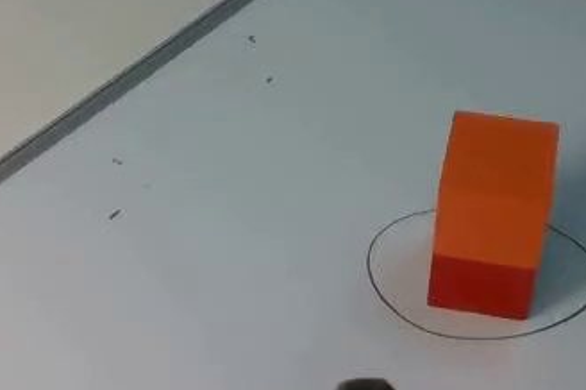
Input: Would you say the orange cube is wider than 10 centimetres? Reply YES or NO.
Output: NO
Input: Distance of the orange cube from the lens? A rough figure will do.
Output: about 48 centimetres
Input: Tell me the distance from the camera to the circle. A rough figure will do.
Output: about 58 centimetres
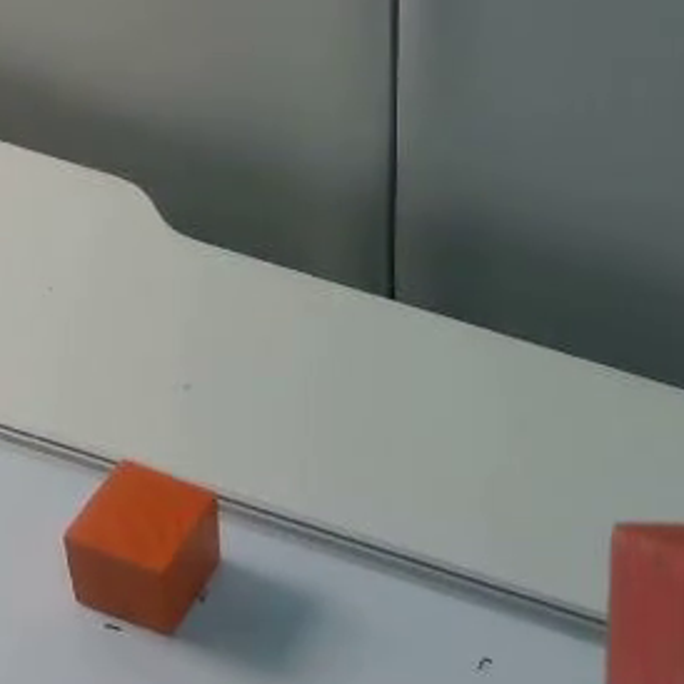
Input: Distance of the orange cube at pixel (143, 542) from the lens? A rough figure will do.
Output: about 65 centimetres
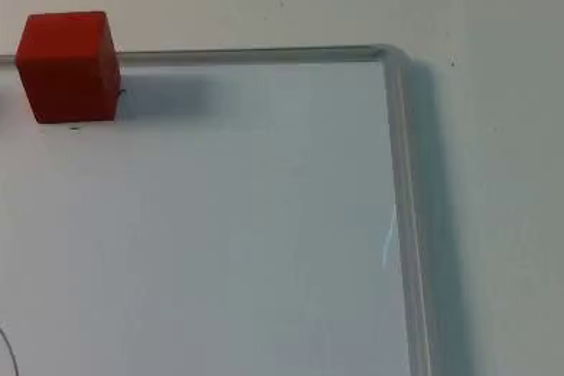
Input: Distance of the red cube at pixel (67, 58) from the lens? A rough figure will do.
Output: about 53 centimetres
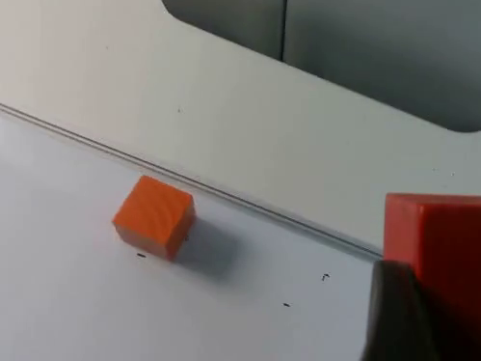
Input: Distance of the orange cube at pixel (155, 218) from the lens? A rough figure will do.
Output: about 49 centimetres
